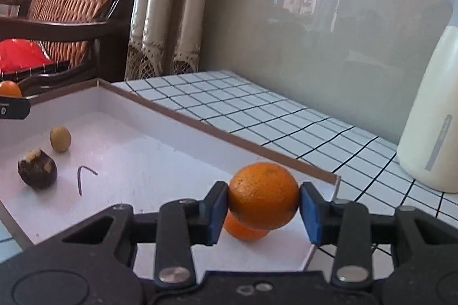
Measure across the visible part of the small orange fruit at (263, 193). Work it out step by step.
Real size ≈ 3.3 cm
Edge pixels: (262, 230), (265, 162)
Apparent size = √((265 - 262)² + (230 - 162)²) = 68 px
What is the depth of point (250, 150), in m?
0.301
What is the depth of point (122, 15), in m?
0.756
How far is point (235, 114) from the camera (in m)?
0.483
